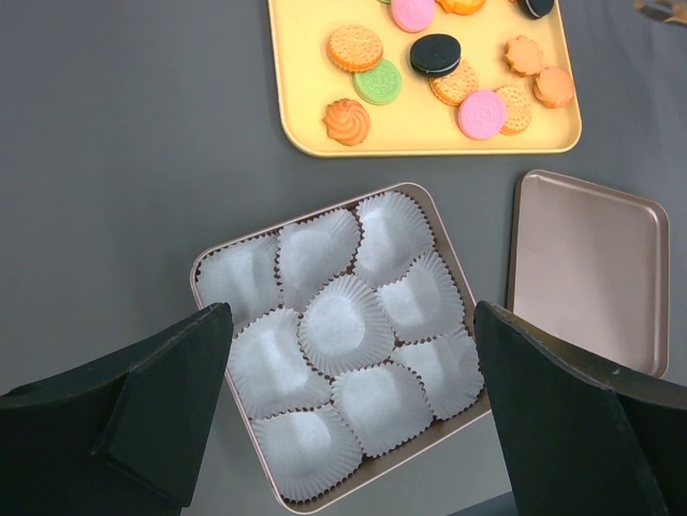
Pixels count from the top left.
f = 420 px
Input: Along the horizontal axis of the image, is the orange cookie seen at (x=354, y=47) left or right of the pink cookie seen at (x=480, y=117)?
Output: Left.
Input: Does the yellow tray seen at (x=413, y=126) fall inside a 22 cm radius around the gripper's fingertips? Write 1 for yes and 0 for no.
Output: 0
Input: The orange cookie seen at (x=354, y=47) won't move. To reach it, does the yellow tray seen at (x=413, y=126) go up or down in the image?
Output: Up.
